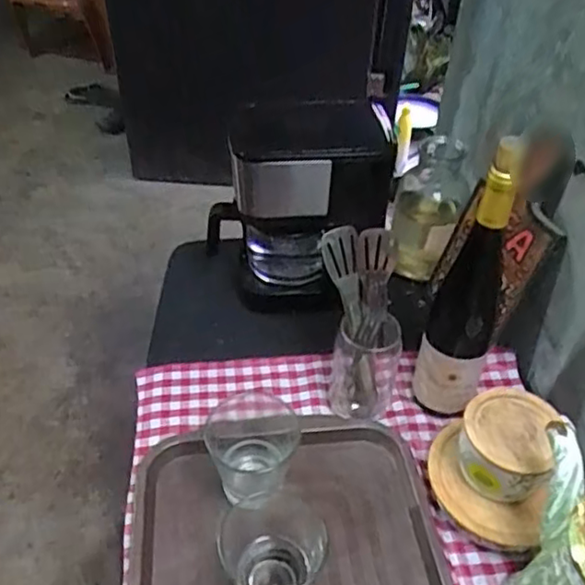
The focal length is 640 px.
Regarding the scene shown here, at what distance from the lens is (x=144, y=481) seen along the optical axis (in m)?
0.690

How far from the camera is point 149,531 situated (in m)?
0.652

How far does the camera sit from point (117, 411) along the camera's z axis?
5.059 feet

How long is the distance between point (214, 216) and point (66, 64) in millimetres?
1792

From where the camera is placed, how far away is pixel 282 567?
24.61 inches

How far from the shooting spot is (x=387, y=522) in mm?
674

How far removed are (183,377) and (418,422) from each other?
0.298 m

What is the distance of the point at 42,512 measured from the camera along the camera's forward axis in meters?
1.380

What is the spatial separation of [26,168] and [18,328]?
0.604 m

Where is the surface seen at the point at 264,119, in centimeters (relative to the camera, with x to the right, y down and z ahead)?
(-4.2, -26.1, 96.6)

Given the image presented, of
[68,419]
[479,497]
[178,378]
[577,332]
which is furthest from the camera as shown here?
[68,419]

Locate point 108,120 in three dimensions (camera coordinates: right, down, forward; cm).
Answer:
(-71.6, -67.0, 248.7)

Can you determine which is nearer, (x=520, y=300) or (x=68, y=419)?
(x=520, y=300)

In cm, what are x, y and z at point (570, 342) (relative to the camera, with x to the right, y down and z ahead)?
(32.2, 5.8, 74.5)

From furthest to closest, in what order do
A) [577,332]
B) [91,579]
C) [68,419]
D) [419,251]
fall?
[68,419] → [91,579] → [419,251] → [577,332]

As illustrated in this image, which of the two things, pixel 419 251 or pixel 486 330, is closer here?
pixel 486 330

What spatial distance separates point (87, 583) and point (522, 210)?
108.3cm

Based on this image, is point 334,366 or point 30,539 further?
point 30,539

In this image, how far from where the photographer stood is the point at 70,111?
2.509 m

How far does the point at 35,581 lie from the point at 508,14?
1321 mm

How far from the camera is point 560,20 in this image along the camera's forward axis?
755 mm

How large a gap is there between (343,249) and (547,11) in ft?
1.318

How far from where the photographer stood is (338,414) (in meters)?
0.772
